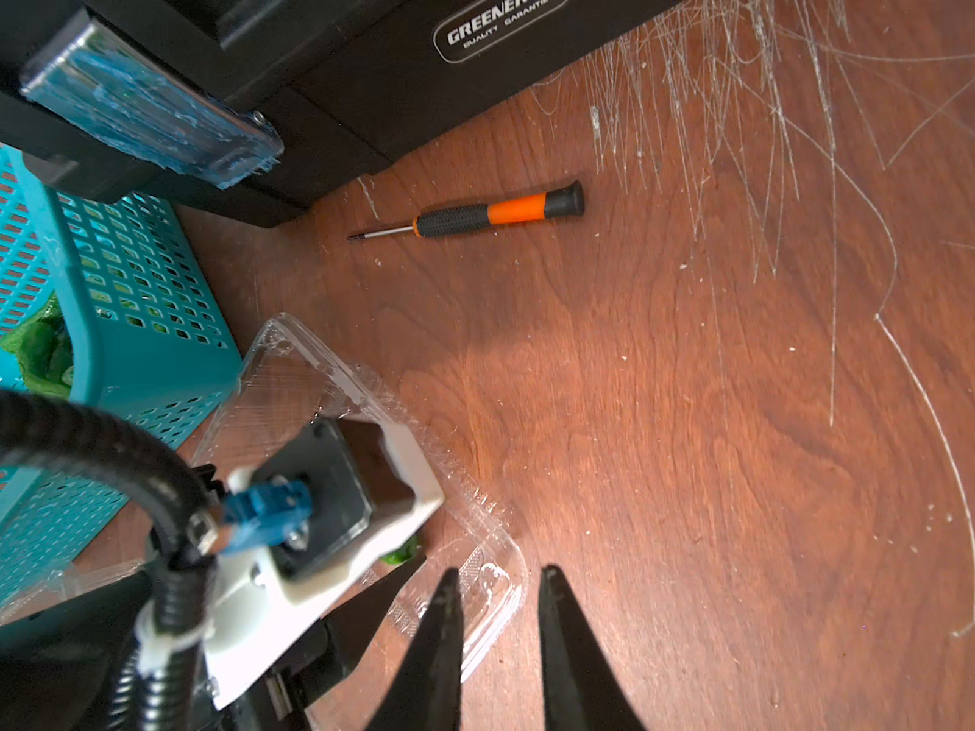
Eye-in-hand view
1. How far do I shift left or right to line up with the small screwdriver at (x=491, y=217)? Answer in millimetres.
Left by 13 millimetres.
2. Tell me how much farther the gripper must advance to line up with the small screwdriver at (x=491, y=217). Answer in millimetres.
160 millimetres.
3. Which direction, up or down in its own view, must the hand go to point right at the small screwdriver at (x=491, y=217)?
Up.
